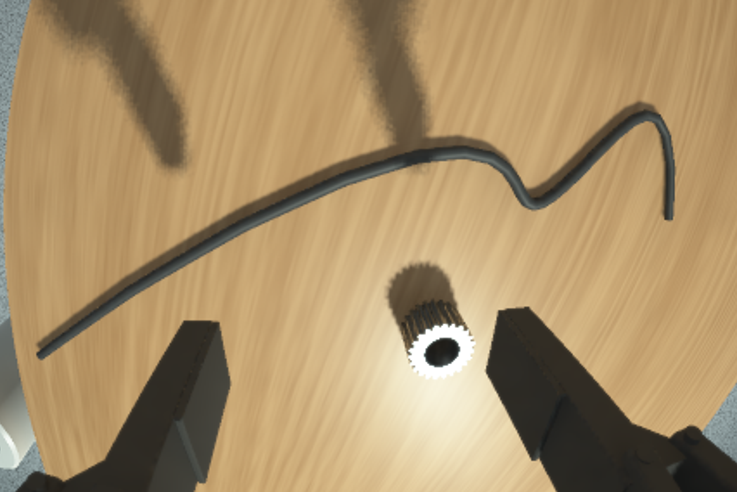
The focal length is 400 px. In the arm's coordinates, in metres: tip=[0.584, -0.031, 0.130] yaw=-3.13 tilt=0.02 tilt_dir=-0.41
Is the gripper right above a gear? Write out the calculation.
Gear: at (442, 350)
Spot straight below the gripper: (351, 267)
Gap right in the picture ≈ 0.041 m
Gap up in the picture ≈ -0.038 m
Picture right, in the arm's axes = (cos(yaw), sin(yaw)) = (cos(-3.13), sin(-3.13)) = (-1.000, -0.012)
Picture up, in the arm's axes = (-sin(yaw), cos(yaw)) = (0.012, -1.000)
Move = gap right × picture right + gap up × picture up = 0.041 × (-1.000, -0.012) + (-0.038) × (0.012, -1.000) = (-0.041, 0.038) m
Target = tip + move = (0.584, -0.031) + (-0.041, 0.038) = (0.543, 0.007) m
Distance to move = √((-0.041)² + 0.038²) = 0.056 m
Lined up (within 0.02 m)? 0.056 ≥ 0.02, so no
